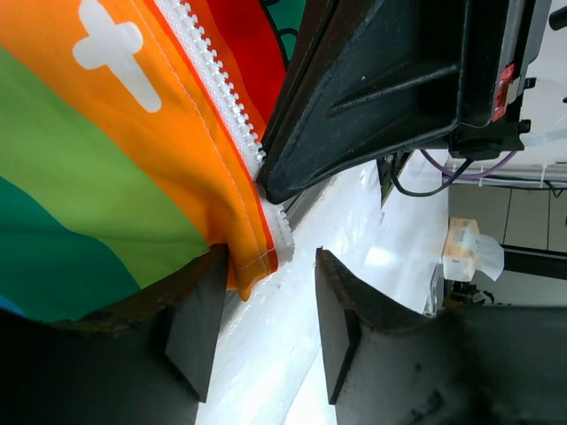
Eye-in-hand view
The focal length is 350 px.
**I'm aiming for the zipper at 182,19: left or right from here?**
Left, I think.

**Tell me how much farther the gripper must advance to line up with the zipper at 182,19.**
That'd be 21 millimetres.

